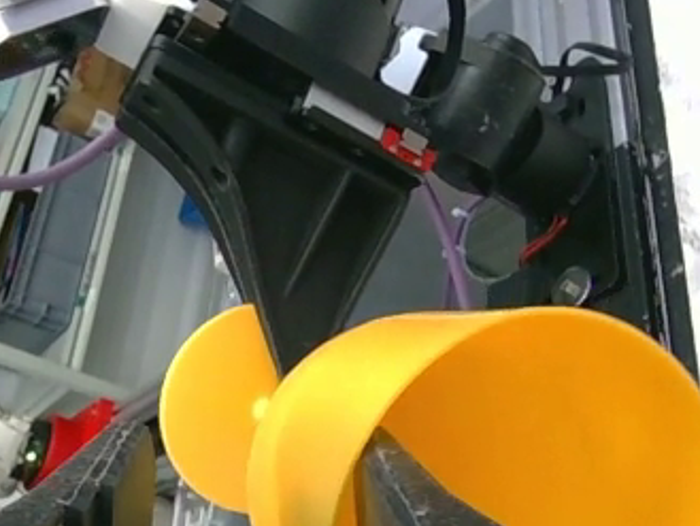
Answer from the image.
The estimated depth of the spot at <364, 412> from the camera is 141 millimetres.
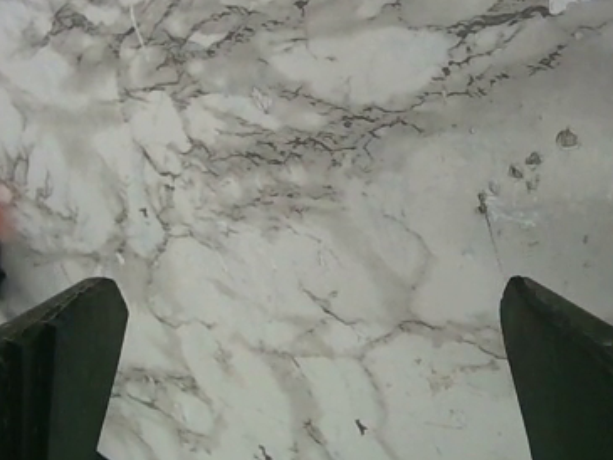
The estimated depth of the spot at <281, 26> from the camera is 238 millimetres.
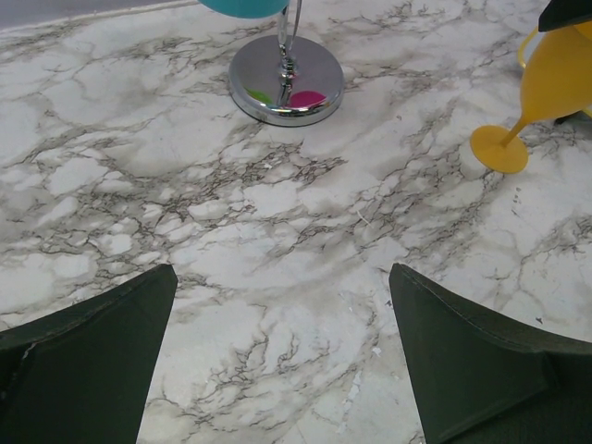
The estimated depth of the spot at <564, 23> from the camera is 283 millimetres.
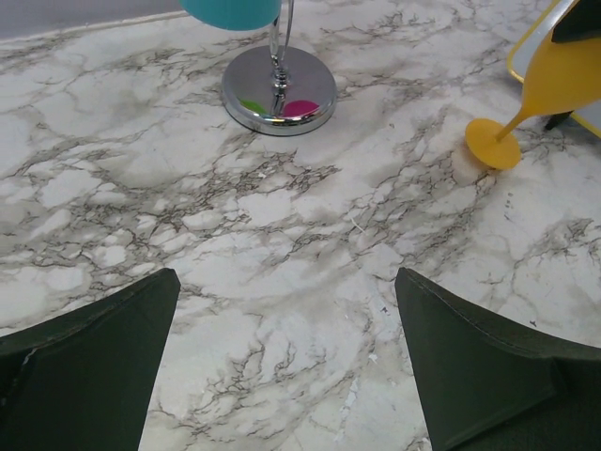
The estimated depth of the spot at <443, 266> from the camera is 386 millimetres.
